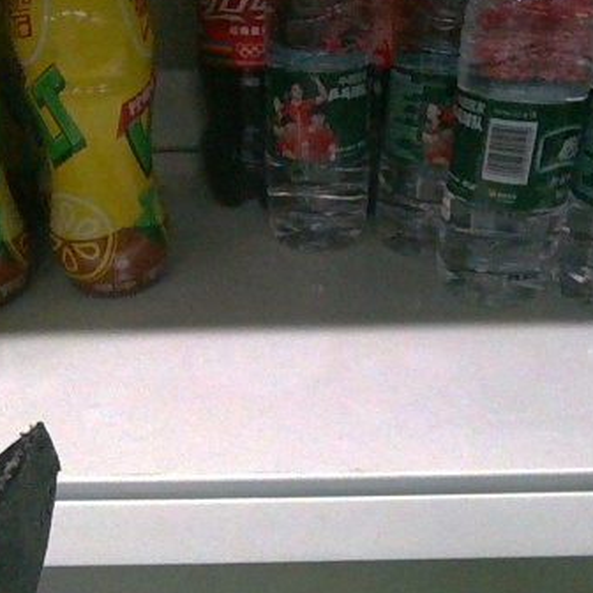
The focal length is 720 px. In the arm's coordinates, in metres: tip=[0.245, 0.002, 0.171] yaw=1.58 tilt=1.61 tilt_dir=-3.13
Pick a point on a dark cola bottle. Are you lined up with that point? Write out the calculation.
Dark cola bottle: at (230, 20)
Going straight down, the gripper lands: below the picture
Error right in the picture ≈ -0.039 m
Error up in the picture ≈ 0.394 m
Picture right, in the arm's axes = (cos(yaw), sin(yaw)) = (cos(1.58), sin(1.58)) = (-0.009, 1.000)
Picture up, in the arm's axes = (-sin(yaw), cos(yaw)) = (-1.000, -0.009)
Move = error right × picture right + error up × picture up = -0.039 × (-0.009, 1.000) + 0.394 × (-1.000, -0.009) = (-0.394, -0.043) m
Target = tip + move = (0.245, 0.002) + (-0.394, -0.043) = (-0.149, -0.041) m
Length of the move = √((-0.394)² + (-0.043)²) = 0.396 m
Lined up (within 0.02 m)? 0.396 ≥ 0.02, so no
